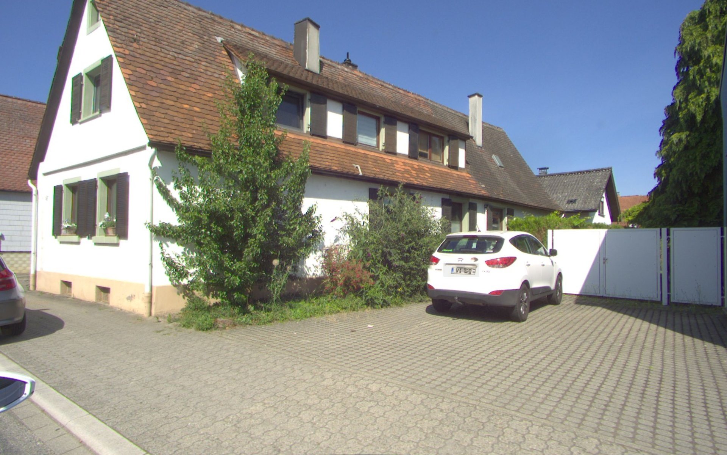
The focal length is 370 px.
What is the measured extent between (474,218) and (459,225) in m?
0.62

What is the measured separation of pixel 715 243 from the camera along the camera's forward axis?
8.79 m

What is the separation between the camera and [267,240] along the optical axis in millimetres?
7056

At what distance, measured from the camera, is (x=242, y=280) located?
23.3ft

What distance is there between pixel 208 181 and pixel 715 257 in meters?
11.3

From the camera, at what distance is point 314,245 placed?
750 centimetres

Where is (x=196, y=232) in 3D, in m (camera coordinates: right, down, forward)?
(-3.07, -0.04, 6.80)

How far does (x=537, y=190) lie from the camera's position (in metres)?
18.7

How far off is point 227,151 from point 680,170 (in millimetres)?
13470

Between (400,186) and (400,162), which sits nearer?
(400,186)

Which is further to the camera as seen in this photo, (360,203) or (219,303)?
(360,203)

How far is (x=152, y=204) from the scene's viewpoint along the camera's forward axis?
7070 mm

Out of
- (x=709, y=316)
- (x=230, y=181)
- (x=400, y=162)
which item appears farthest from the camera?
(x=400, y=162)

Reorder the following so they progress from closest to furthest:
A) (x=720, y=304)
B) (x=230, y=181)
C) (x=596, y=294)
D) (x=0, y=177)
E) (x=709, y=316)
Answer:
(x=230, y=181) → (x=709, y=316) → (x=720, y=304) → (x=596, y=294) → (x=0, y=177)

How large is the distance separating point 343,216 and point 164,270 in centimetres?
433

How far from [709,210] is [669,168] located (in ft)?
6.16

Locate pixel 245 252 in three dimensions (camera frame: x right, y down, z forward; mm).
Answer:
(-1983, 287, 6210)

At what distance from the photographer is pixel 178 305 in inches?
283

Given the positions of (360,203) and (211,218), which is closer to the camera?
(211,218)

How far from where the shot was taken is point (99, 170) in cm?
864

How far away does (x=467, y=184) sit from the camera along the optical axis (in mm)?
13766

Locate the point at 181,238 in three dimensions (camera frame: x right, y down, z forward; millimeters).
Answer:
(-3579, 78, 7286)

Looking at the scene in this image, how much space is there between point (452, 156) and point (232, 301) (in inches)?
378
